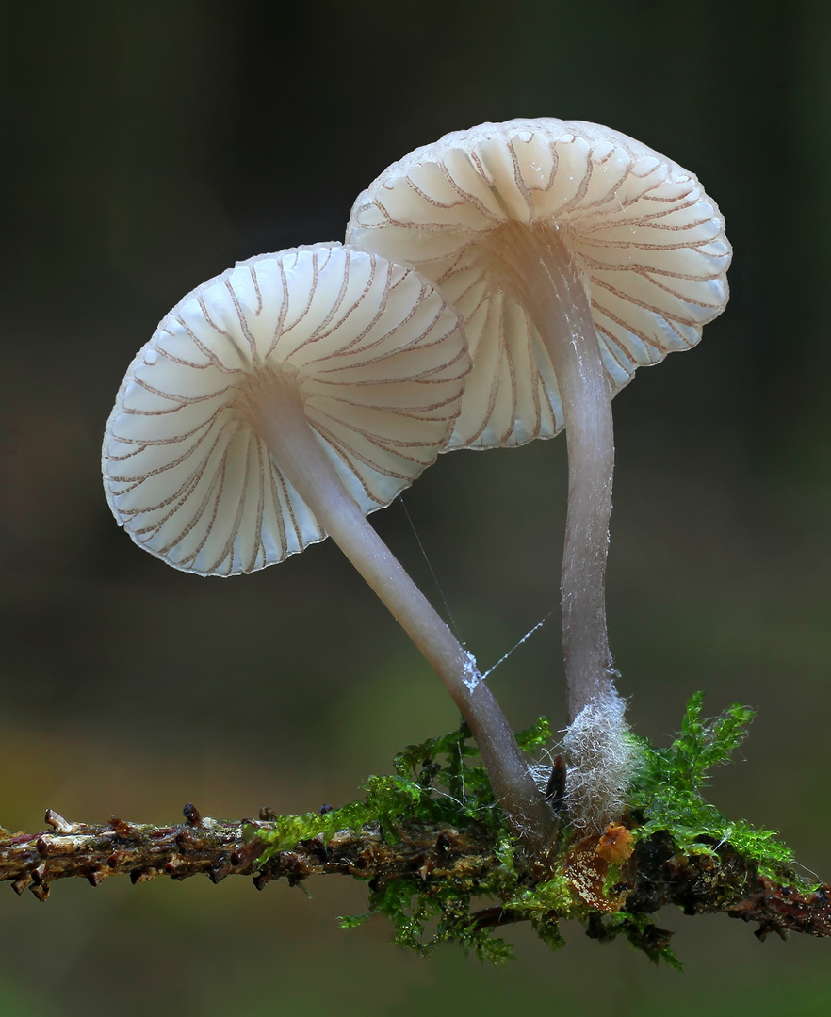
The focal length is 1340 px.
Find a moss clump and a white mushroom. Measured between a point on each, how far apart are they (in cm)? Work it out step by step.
Moss clump: pixel (574, 868), depth ≈ 7.1 cm
White mushroom: pixel (561, 331), depth ≈ 8.2 cm
Offset in the image plane ≈ 3.0 cm
Depth offset = 8.2 - 7.1 = 1.1 cm
Total distance = √(offset in the image plane² + depth offset²) = √(3.0² + 1.1²) = 3.2 cm
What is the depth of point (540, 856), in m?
0.07
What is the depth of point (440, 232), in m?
0.08
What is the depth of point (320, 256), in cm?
7.2
